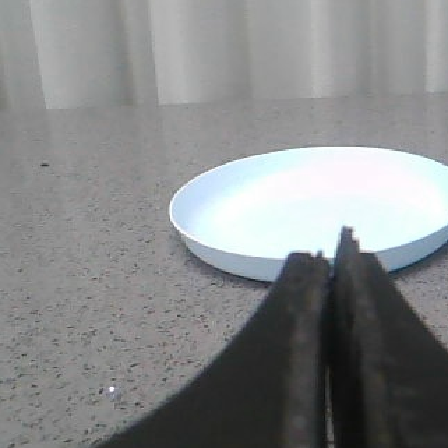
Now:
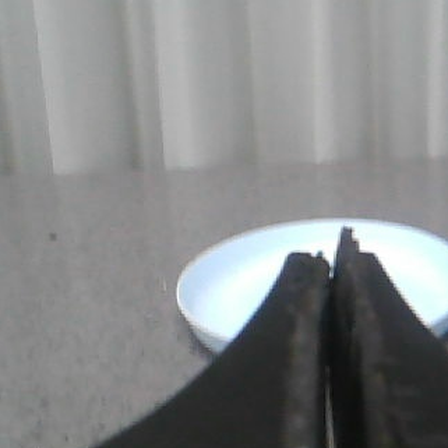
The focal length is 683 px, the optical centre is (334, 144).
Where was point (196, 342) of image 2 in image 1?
[191, 255]
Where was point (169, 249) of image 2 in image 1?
[163, 175]
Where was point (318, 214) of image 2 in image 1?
[315, 143]
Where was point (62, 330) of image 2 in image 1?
[53, 246]
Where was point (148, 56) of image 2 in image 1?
out of view
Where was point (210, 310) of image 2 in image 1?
[204, 227]
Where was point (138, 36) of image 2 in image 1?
out of view
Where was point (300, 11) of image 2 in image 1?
out of view
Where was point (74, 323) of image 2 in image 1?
[66, 240]
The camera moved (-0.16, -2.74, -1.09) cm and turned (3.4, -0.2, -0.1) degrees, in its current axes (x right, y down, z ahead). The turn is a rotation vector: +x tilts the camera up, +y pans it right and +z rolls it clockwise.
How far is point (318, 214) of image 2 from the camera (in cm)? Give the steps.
Same point in image 1: (315, 143)
Lens distortion: small
With the camera's turn undone = (315, 143) rotated by (-3.4, 0.2, 0.1) degrees = (317, 184)
Shift in y = 184 - 214 = -30 px
Pixels from centre = 184 - 144 = 40 px
Depth = (focal length * move down - pixels from centre * move ahead) / shift = (683 * (-2.74) - 40 * (-1.09)) / (-30) = (-1871.42 - (-43.6)) / (-30) = -1827.82 / (-30) = 60.9 cm
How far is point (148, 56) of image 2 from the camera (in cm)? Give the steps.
Same point in image 1: out of view, so can't triangulate
Depth ~ 75.9 cm
